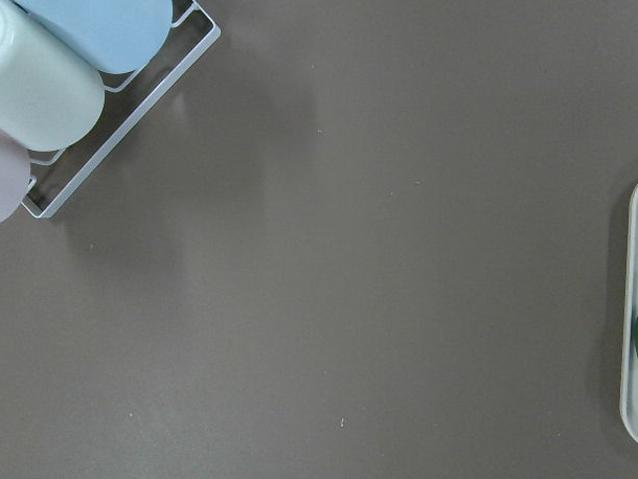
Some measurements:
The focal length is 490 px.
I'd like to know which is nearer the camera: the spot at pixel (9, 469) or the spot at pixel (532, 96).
The spot at pixel (532, 96)
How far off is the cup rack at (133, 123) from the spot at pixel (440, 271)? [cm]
28.6 cm
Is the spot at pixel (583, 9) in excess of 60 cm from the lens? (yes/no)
No
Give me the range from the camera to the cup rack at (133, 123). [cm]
41.7 cm
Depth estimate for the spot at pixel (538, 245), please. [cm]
37.9 cm
